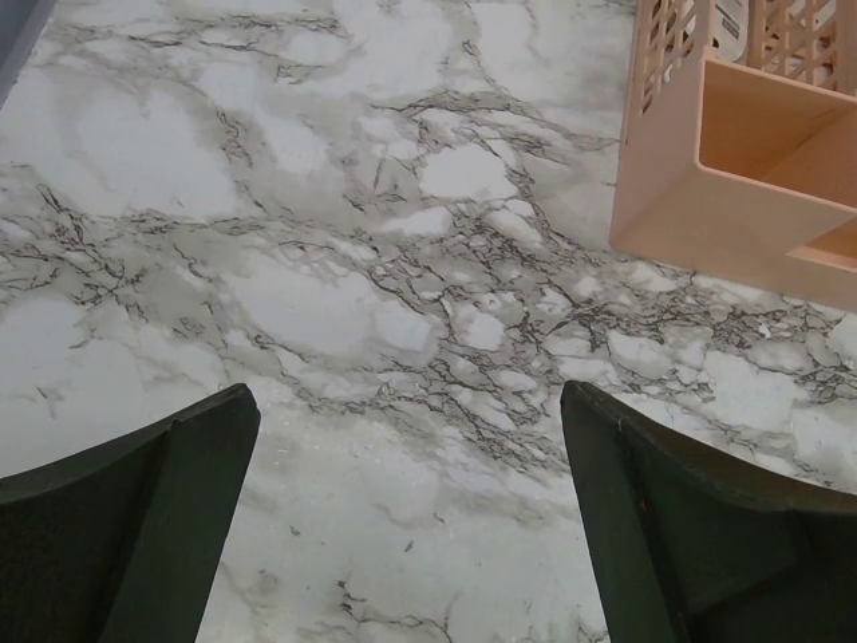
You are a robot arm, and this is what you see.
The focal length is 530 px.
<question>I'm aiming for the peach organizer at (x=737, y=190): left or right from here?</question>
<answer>right</answer>
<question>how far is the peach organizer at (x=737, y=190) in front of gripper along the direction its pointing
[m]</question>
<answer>0.119</answer>
